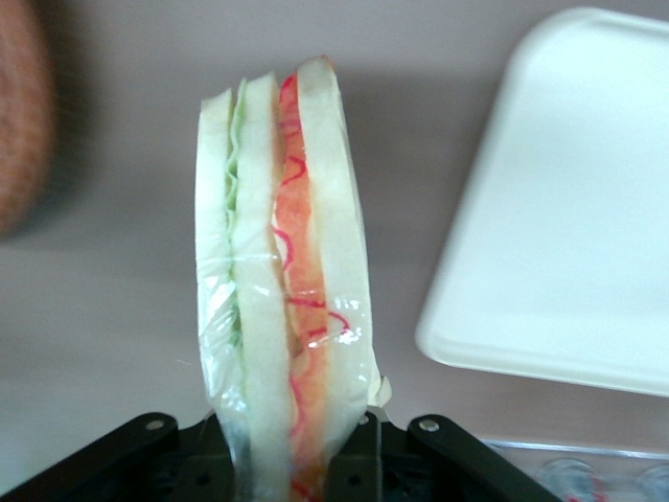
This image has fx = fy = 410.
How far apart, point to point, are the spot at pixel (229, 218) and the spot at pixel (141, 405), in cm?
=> About 38.6 cm.
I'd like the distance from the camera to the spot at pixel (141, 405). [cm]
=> That's 41.8 cm.
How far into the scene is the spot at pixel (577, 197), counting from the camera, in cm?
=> Roughly 27.6 cm from the viewpoint.
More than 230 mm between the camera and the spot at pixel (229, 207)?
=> no
